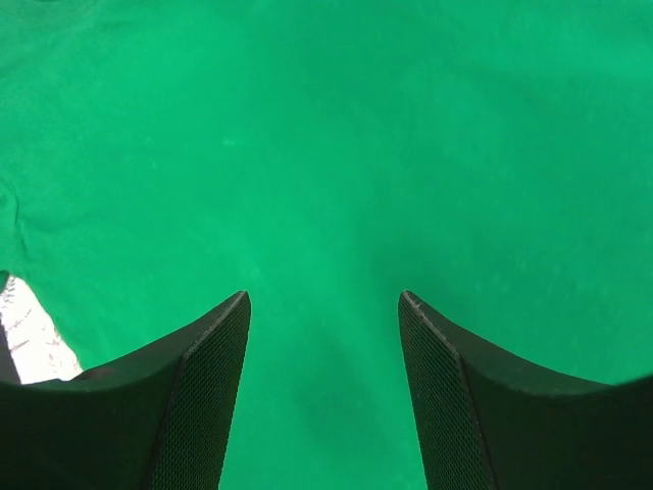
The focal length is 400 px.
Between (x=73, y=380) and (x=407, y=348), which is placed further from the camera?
(x=407, y=348)

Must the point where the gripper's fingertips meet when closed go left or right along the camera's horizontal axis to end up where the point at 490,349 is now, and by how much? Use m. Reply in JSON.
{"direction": "right", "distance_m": 0.039}

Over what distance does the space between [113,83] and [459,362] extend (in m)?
0.37

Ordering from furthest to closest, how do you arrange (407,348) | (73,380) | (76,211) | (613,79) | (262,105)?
(76,211) > (262,105) > (613,79) > (407,348) > (73,380)

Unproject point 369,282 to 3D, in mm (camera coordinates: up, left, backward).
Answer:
(-21, -27, -253)

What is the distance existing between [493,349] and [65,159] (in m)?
0.38

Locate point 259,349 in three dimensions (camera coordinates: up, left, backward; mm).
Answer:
(-67, 45, -269)

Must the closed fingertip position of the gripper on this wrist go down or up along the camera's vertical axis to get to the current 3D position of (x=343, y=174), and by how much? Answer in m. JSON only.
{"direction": "up", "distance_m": 0.069}

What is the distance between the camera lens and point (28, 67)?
365 millimetres

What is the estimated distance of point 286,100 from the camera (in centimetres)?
28.6

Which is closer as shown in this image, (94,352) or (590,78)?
(590,78)

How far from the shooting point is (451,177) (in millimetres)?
247

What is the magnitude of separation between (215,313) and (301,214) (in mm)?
160

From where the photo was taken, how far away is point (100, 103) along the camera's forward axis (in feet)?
1.10

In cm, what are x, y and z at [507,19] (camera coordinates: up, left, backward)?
(14.4, -11.3, -24.8)

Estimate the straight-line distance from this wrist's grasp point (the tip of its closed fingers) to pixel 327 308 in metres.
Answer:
0.11

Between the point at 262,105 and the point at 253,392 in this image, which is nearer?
the point at 253,392

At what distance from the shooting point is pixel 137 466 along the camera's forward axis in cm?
6.6

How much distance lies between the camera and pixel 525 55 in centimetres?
24.2

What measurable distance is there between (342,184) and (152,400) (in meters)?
0.21

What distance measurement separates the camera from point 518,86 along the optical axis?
0.24 meters

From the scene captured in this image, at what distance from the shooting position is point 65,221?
331mm

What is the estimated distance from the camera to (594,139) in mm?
225

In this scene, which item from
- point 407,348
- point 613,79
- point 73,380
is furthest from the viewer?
point 613,79

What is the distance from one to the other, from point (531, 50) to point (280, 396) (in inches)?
10.53

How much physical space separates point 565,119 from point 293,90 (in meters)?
0.18

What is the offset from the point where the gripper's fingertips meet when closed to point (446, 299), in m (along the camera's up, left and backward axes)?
(-0.011, -0.073, -0.090)
